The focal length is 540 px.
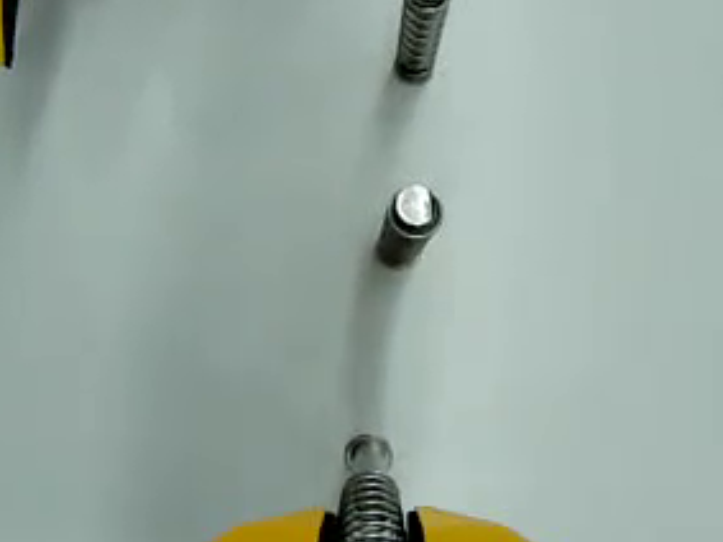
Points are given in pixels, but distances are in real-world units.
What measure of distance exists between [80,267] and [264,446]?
104mm

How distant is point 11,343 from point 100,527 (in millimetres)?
86

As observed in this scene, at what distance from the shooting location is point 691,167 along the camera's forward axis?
21.2cm

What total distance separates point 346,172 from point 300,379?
0.081 metres

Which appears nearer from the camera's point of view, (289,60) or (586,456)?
(586,456)

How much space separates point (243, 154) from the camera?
0.209 metres

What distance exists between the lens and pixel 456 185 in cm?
20.8

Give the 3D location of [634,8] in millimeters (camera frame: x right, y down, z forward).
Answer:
(138, -133, 225)

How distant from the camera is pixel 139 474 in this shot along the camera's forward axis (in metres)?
0.189

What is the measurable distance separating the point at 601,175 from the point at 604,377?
0.277 feet

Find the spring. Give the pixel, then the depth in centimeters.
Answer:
(366, 533), 10.7 centimeters

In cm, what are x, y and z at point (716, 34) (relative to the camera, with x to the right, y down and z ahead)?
(19.2, -12.7, 22.5)

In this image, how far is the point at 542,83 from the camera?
0.710ft

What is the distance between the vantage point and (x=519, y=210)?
207mm

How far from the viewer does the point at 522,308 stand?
201 mm

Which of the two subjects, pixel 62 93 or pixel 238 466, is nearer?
pixel 238 466

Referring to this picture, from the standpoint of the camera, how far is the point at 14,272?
200 millimetres
